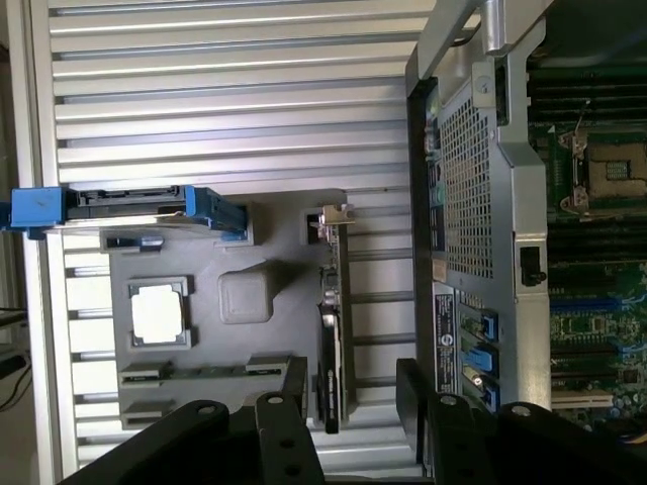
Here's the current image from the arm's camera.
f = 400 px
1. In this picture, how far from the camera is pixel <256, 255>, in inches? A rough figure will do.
approx. 14in
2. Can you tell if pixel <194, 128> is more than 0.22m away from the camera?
yes
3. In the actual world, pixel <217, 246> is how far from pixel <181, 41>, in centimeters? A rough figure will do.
approx. 20cm
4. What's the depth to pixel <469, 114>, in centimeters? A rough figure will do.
approx. 25cm
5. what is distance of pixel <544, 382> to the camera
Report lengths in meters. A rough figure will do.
approx. 0.20m
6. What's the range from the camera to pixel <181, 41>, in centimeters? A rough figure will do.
approx. 36cm
